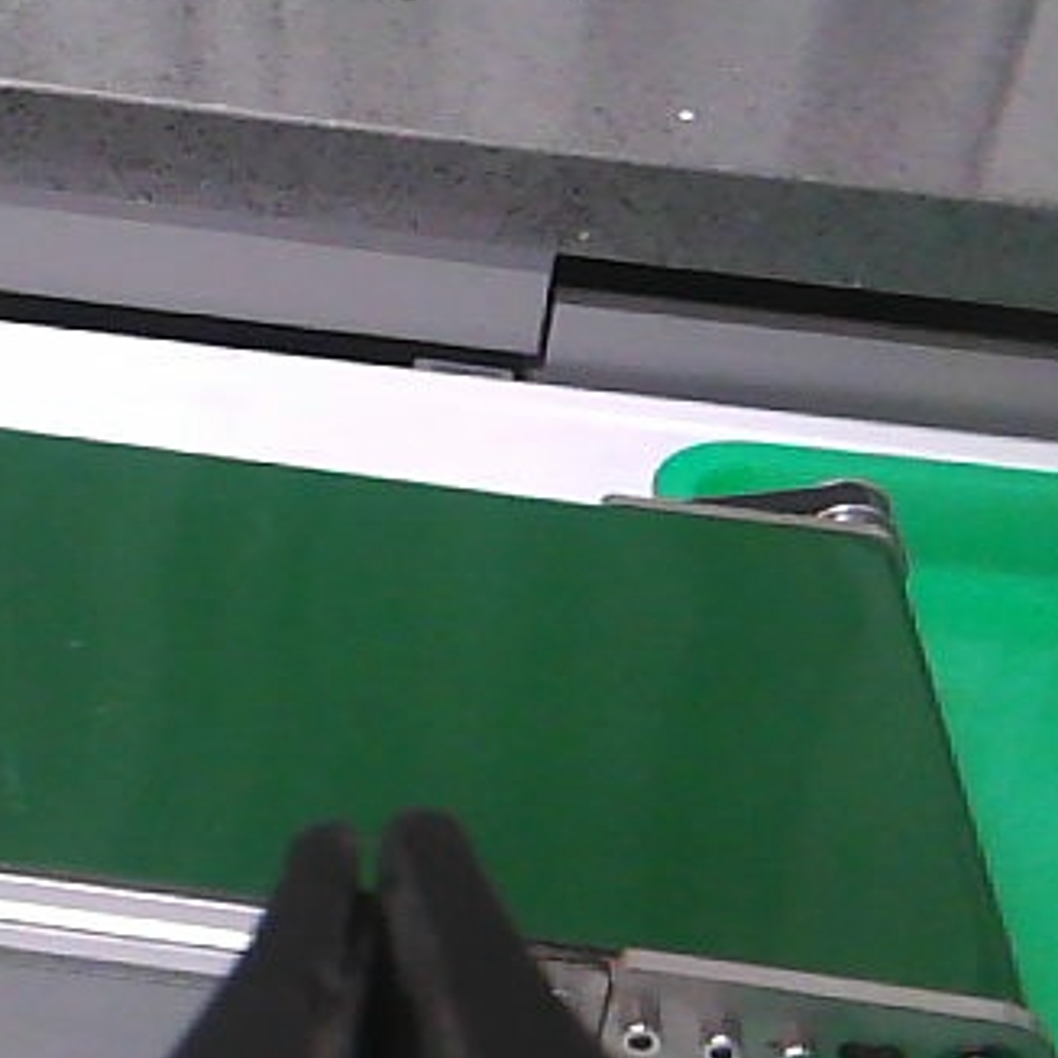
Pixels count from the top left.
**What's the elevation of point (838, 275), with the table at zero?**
58mm

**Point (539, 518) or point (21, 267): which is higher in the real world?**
point (539, 518)

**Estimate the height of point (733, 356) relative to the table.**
15mm

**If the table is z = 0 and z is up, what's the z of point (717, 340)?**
21mm

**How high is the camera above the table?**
303mm

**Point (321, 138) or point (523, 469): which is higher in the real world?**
point (321, 138)

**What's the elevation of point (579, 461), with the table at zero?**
0mm

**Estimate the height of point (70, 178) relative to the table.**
63mm

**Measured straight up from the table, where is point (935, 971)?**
72mm

